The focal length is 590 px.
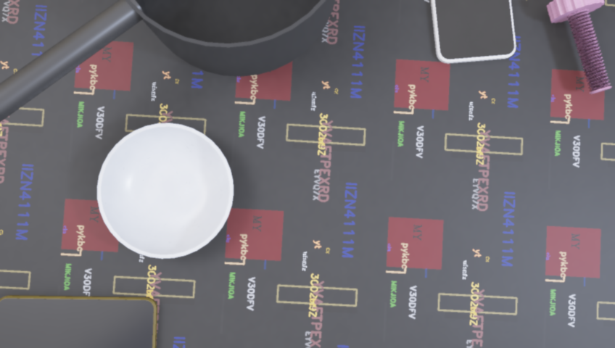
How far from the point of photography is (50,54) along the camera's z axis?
1.450 ft

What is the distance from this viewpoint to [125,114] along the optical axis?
0.568m

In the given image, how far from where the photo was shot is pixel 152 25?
1.522ft

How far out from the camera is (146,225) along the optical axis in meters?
0.555

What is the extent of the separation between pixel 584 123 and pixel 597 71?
5.4 cm

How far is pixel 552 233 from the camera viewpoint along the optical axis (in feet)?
1.883

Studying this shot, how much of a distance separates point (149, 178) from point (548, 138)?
15.24 inches

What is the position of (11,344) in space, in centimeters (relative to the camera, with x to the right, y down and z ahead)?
(-27.1, 15.6, 54.4)

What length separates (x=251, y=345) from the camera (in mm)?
559

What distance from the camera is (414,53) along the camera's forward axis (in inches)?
22.84

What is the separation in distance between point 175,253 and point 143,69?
18.1 cm

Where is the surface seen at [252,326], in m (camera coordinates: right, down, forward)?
(-0.052, 0.144, 0.560)

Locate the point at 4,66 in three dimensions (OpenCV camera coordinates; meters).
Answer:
(-0.290, -0.103, 0.567)

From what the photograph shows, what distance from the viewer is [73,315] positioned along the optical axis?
547mm

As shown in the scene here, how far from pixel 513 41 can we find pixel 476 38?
1.40 inches

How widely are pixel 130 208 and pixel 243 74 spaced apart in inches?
6.49

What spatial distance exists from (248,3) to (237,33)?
0.032 m

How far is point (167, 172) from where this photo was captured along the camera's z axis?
0.562 m
